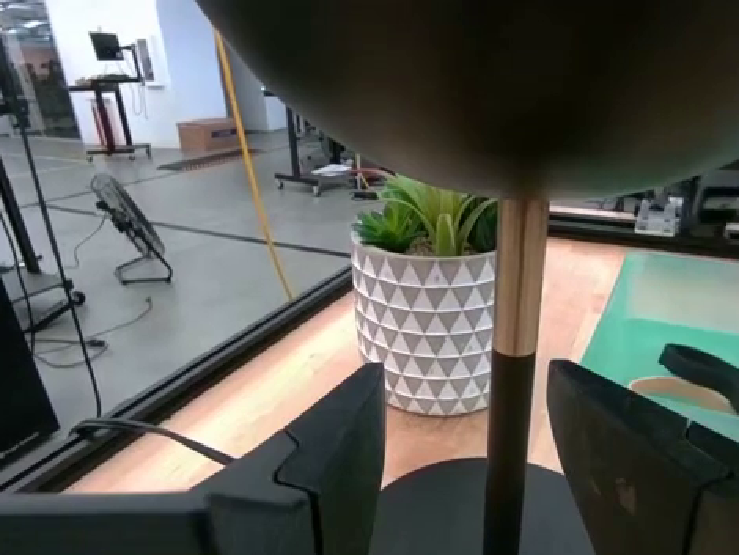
[request] I need the distance between the fingertips and the plant pot at <423, 296>. Measure in centimeters. Reply in plain English.
[reply] The plant pot at <423, 296> lies roughly 23.8 cm from the fingertips.
